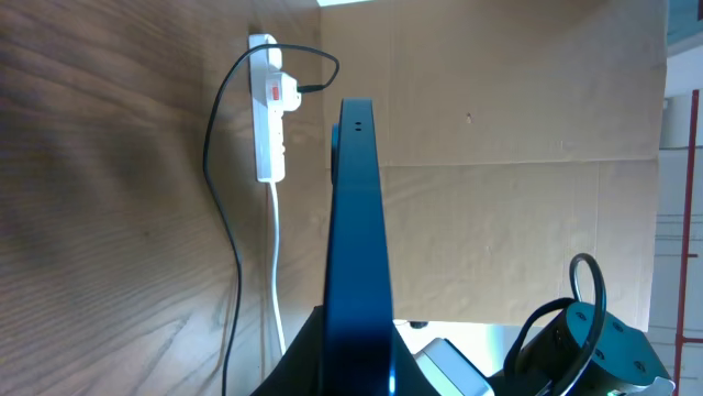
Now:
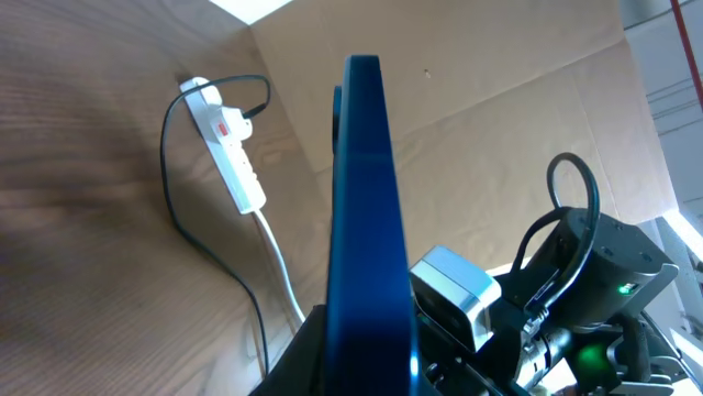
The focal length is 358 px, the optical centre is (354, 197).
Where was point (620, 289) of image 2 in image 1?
moved
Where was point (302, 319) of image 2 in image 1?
[275, 304]
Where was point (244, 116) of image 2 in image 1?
[298, 89]
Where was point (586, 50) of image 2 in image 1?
[620, 154]
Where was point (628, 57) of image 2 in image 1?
[654, 176]
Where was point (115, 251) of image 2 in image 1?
[144, 170]
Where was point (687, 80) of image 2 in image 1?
[683, 216]
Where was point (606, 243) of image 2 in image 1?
moved
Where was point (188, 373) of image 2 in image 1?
[164, 318]
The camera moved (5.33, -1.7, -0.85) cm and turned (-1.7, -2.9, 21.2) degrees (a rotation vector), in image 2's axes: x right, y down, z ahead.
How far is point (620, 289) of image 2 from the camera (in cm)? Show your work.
In image 1: it moved, so can't triangulate
Depth by eye ≈ 20.6 cm
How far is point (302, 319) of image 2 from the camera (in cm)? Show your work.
In image 1: (275, 304)
Lens distortion: small
Without the rotation = (275, 304) rotated by (1.7, 2.9, -21.2) degrees = (335, 310)
Disparity in x = 335 − 302 = 33 px
Pixels from centre = 335 − 354 = -19 px
Depth = (focal length × move right − pixels from centre × move ahead) / disparity = (358 × 5.33 − (-19) × (-0.85)) / 33 = (1908.14 − 16.15) / 33 = 1891.99 / 33 = 57.3 cm
